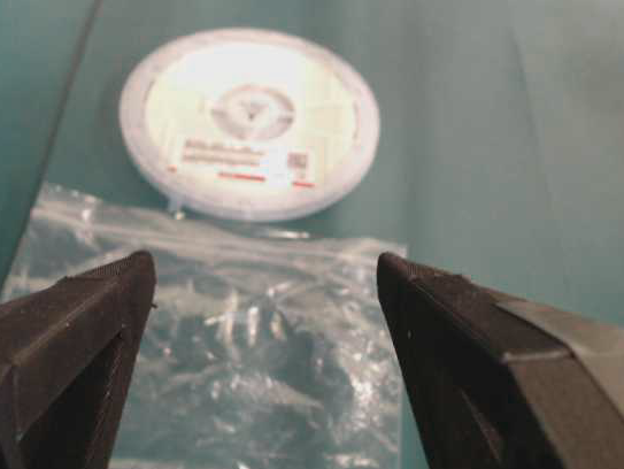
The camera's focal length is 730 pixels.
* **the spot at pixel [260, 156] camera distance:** 19 inches
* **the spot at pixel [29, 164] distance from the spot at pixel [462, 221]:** 11 inches
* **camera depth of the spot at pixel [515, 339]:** 4 inches
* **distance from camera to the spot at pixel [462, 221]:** 20 inches
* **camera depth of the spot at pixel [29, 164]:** 19 inches
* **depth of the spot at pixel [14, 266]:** 17 inches
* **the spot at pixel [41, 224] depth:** 18 inches
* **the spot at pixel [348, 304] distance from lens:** 17 inches
